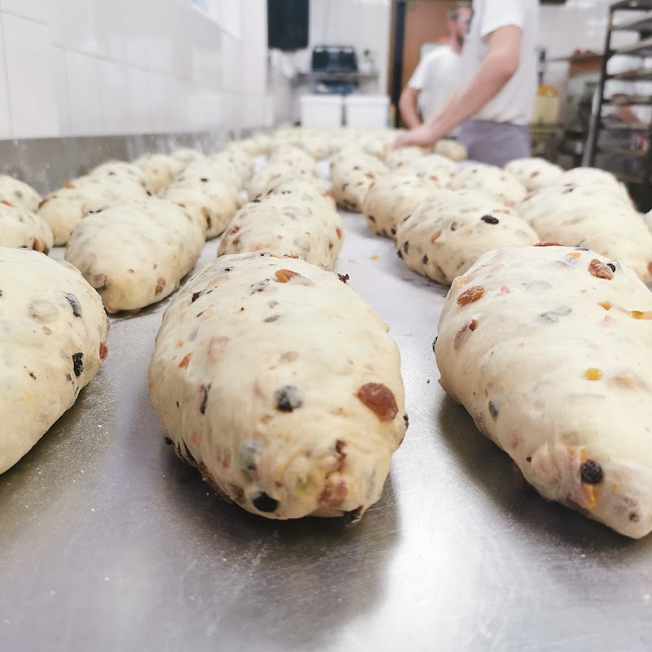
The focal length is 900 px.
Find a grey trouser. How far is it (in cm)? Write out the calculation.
Position in the image: (495, 141)
Edge pixels: (457, 137), (530, 145)
Apparent size = sqrt((530 - 457)^2 + (145 - 137)^2) = 73 px
Physical size ≈ 28.5 cm
Depth = focal length * physical size / apparent size = 900 * 28.5 / 73 = 351.4 cm
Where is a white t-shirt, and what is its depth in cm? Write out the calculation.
Position in the image: (435, 78)
Edge pixels: (421, 116), (448, 46)
Apparent size = sqrt((448 - 421)^2 + (116 - 46)^2) = 75 px
Physical size ≈ 41.7 cm
Depth = focal length * physical size / apparent size = 900 * 41.7 / 75 = 500.4 cm
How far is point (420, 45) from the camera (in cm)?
656.0
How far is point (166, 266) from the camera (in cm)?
191.5
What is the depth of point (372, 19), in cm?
647.1
